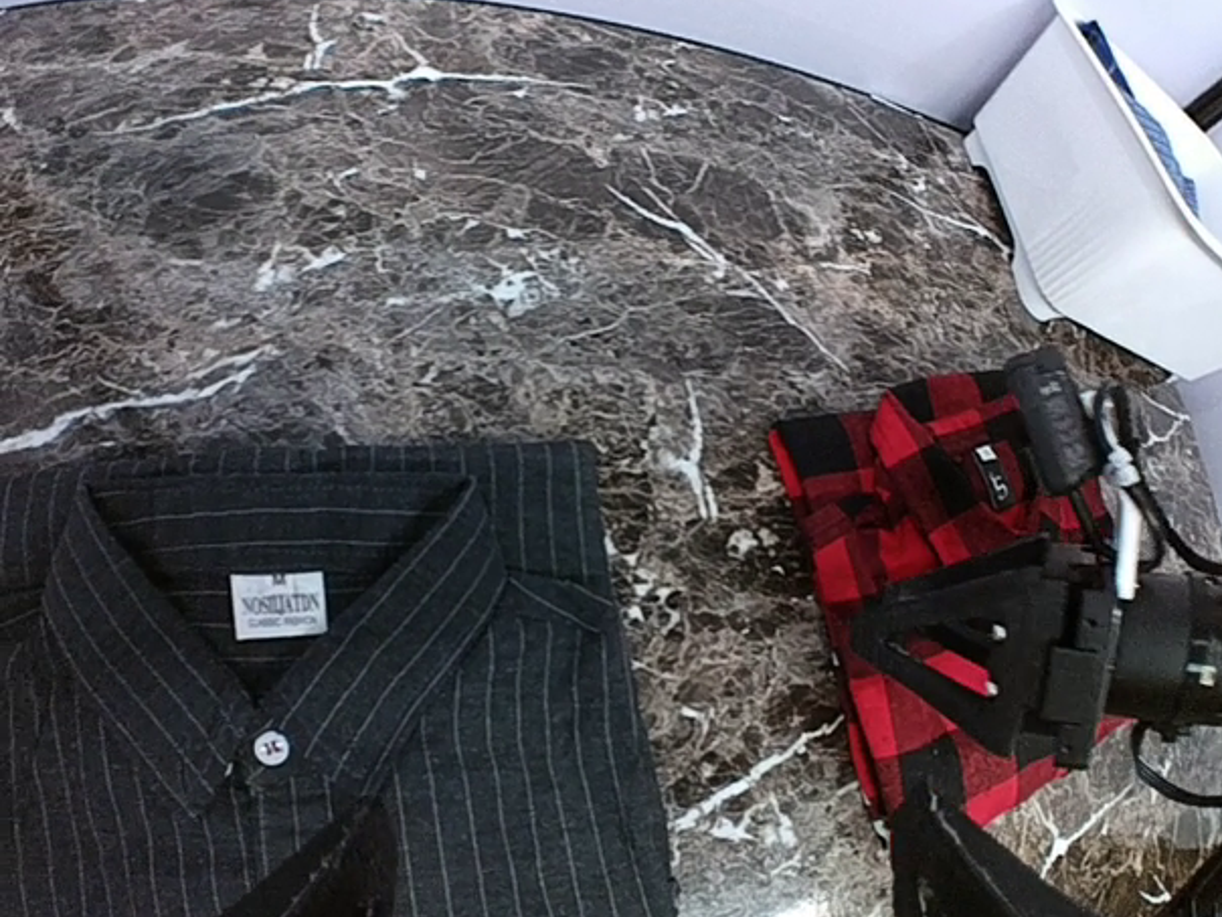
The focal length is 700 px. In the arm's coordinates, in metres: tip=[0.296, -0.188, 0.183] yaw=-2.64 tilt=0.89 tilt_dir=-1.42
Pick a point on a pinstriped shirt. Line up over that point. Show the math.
Pinstriped shirt: at (460, 695)
Spot straight below the gripper: (479, 781)
Error right in the picture ≈ -0.007 m
Error up in the picture ≈ 0.030 m
Picture right, in the arm's axes = (cos(yaw), sin(yaw)) = (cos(-2.64), sin(-2.64)) = (-0.877, -0.481)
Picture up, in the arm's axes = (-sin(yaw), cos(yaw)) = (0.481, -0.877)
Move = error right × picture right + error up × picture up = -0.007 × (-0.877, -0.481) + 0.030 × (0.481, -0.877) = (0.021, -0.023) m
Target = tip + move = (0.296, -0.188) + (0.021, -0.023) = (0.317, -0.211) m
Length of the move = √(0.021² + (-0.023)²) = 0.031 m
Lined up before moving (within 0.02 m)? 0.031 ≥ 0.02, so no
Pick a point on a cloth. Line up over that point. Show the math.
Cloth: at (897, 503)
Spot straight below the gripper: (479, 781)
Error right in the picture ≈ 0.197 m
Error up in the picture ≈ 0.124 m
Picture right, in the arm's axes = (cos(yaw), sin(yaw)) = (cos(-2.64), sin(-2.64)) = (-0.877, -0.481)
Picture up, in the arm's axes = (-sin(yaw), cos(yaw)) = (0.481, -0.877)
Move = error right × picture right + error up × picture up = 0.197 × (-0.877, -0.481) + 0.124 × (0.481, -0.877) = (-0.113, -0.204) m
Target = tip + move = (0.296, -0.188) + (-0.113, -0.204) = (0.183, -0.392) m
Length of the move = √((-0.113)² + (-0.204)²) = 0.233 m
Lined up before moving (within 0.02 m)? 0.233 ≥ 0.02, so no
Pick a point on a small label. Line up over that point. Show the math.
Small label: at (276, 606)
Spot straight below the gripper: (479, 781)
Error right in the picture ≈ -0.073 m
Error up in the picture ≈ 0.054 m
Picture right, in the arm's axes = (cos(yaw), sin(yaw)) = (cos(-2.64), sin(-2.64)) = (-0.877, -0.481)
Picture up, in the arm's axes = (-sin(yaw), cos(yaw)) = (0.481, -0.877)
Move = error right × picture right + error up × picture up = -0.073 × (-0.877, -0.481) + 0.054 × (0.481, -0.877) = (0.090, -0.012) m
Target = tip + move = (0.296, -0.188) + (0.090, -0.012) = (0.386, -0.200) m
Length of the move = √(0.090² + (-0.012)²) = 0.091 m
Lined up before moving (within 0.02 m)? 0.091 ≥ 0.02, so no
